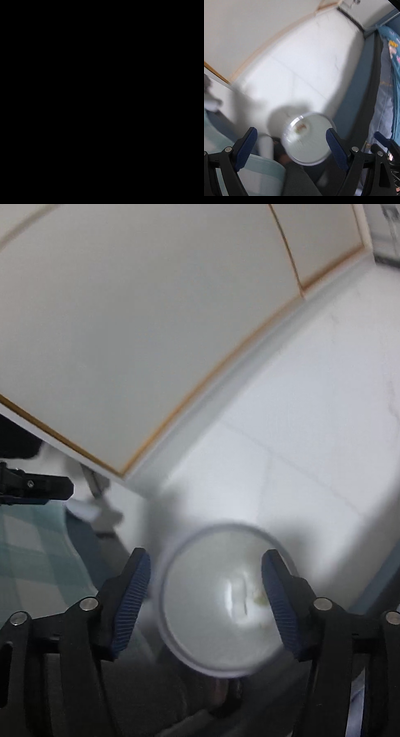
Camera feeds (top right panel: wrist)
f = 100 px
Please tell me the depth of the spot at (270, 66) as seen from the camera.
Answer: 53 centimetres
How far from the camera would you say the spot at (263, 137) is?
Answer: 44 centimetres
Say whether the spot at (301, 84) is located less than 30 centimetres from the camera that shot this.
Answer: No
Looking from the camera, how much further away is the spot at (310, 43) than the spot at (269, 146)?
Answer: 28 centimetres
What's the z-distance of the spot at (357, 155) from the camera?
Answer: 6 centimetres
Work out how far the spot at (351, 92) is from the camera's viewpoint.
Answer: 61 centimetres
